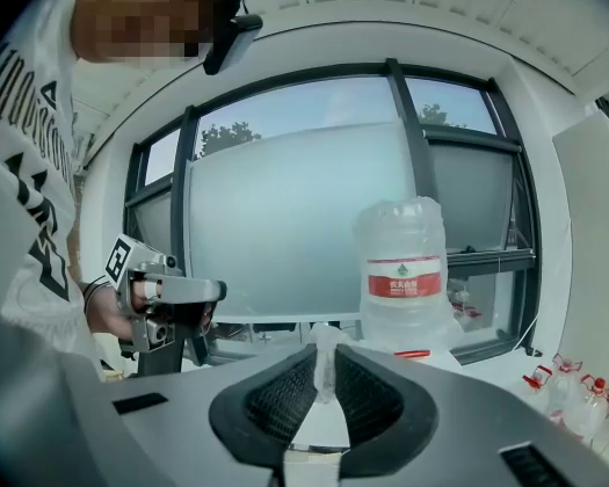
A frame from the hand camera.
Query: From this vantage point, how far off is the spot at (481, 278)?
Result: About 89.2 centimeters.
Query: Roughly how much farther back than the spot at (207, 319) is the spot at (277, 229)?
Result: About 86.6 centimeters.
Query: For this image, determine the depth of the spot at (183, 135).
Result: About 121.6 centimeters.
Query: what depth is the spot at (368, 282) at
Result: About 46.8 centimeters.
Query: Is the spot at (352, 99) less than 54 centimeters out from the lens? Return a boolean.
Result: False
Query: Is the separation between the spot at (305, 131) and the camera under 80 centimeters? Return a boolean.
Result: False
